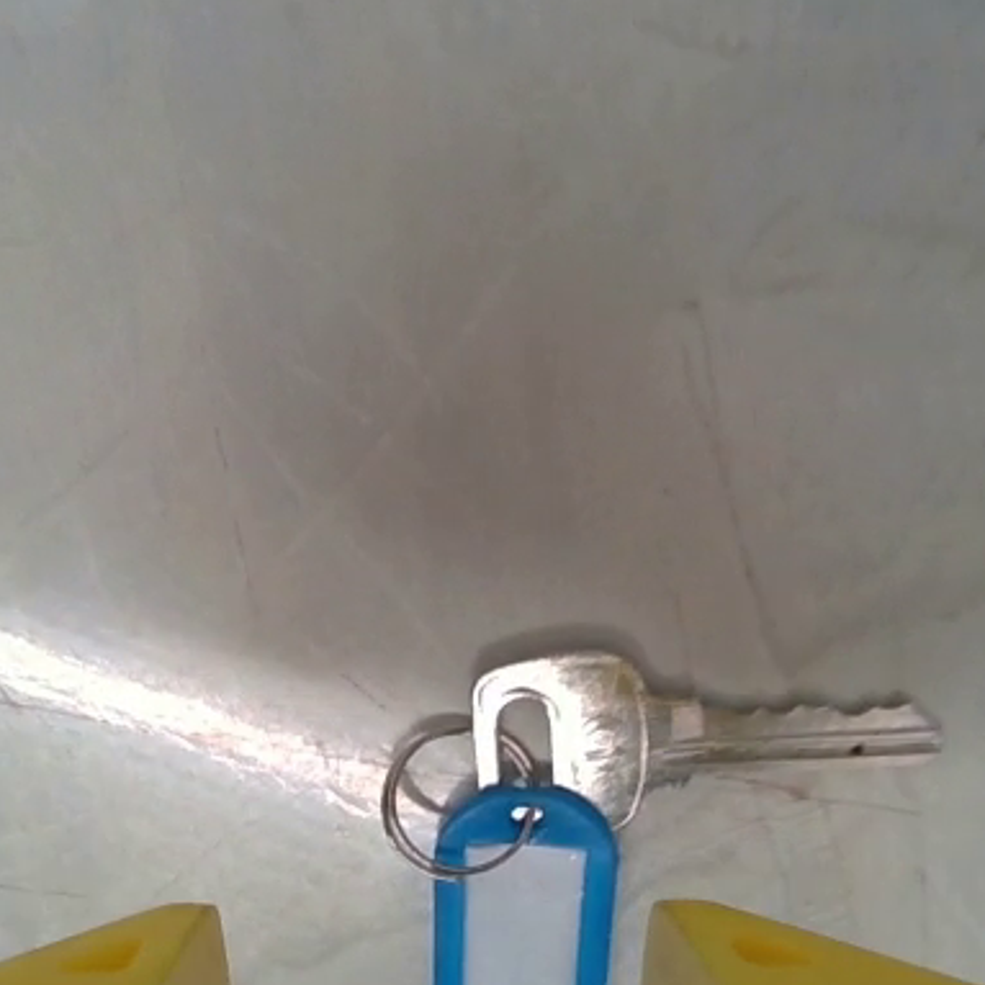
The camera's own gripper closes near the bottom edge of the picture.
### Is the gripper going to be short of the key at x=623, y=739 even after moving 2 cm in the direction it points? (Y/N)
Y

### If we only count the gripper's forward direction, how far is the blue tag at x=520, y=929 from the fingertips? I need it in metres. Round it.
0.03 m

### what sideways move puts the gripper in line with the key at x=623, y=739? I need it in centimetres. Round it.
right 2 cm

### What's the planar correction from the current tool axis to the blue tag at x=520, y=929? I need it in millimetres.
right 12 mm; down 25 mm

